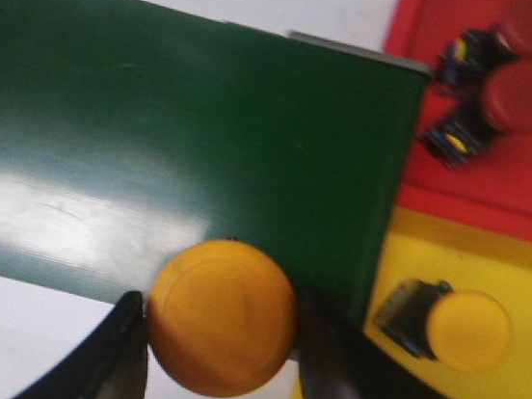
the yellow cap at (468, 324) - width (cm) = 3.7
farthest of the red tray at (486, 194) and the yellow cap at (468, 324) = red tray
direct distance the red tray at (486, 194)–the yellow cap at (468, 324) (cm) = 11.4
